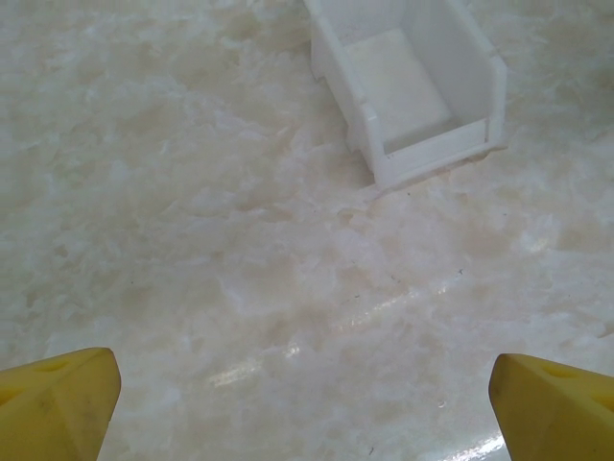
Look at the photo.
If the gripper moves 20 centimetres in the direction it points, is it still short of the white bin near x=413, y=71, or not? Yes.
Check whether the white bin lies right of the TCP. Yes.
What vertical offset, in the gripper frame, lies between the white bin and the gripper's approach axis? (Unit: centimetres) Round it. Up 5 centimetres.
